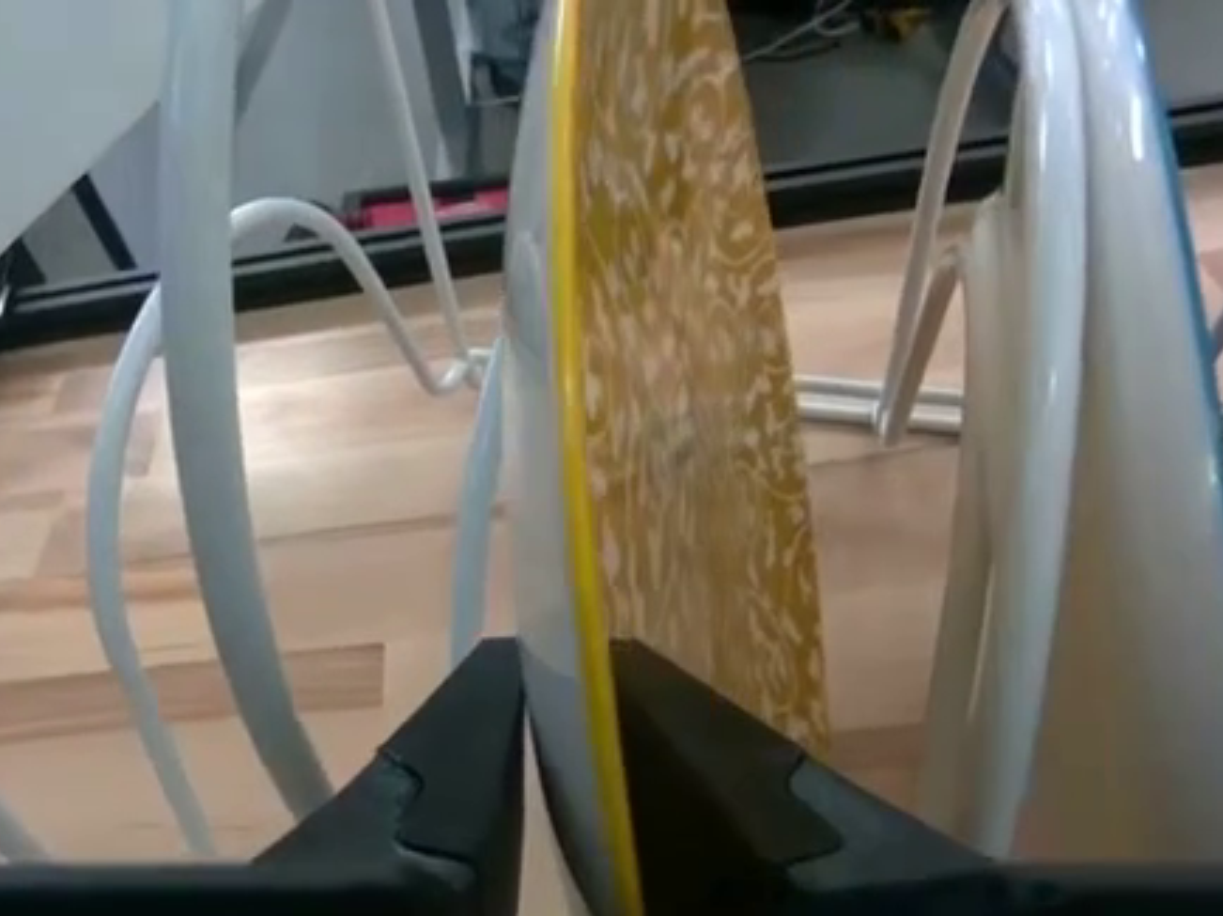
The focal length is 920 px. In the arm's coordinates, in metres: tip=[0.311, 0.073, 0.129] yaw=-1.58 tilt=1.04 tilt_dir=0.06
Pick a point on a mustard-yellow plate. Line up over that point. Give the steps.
Mustard-yellow plate: pixel (683, 367)
Going straight down, the gripper lands at: (566, 674)
Gap right in the picture ≈ 0.021 m
Gap up in the picture ≈ 0.057 m
Picture right, in the arm's axes = (cos(yaw), sin(yaw)) = (cos(-1.58), sin(-1.58)) = (-0.009, -1.000)
Picture up, in the arm's axes = (-sin(yaw), cos(yaw)) = (1.000, -0.009)
Move = gap right * picture right + gap up * picture up = 0.021 * (-0.009, -1.000) + 0.057 * (1.000, -0.009) = (0.057, -0.022) m
New position = tip + move = (0.311, 0.073) + (0.057, -0.022) = (0.368, 0.051) m
Distance to move = sqrt(0.057^2 + (-0.022)^2) = 0.061 m
Lined up before the move (within 0.02 m)? 0.061 >= 0.02, so no
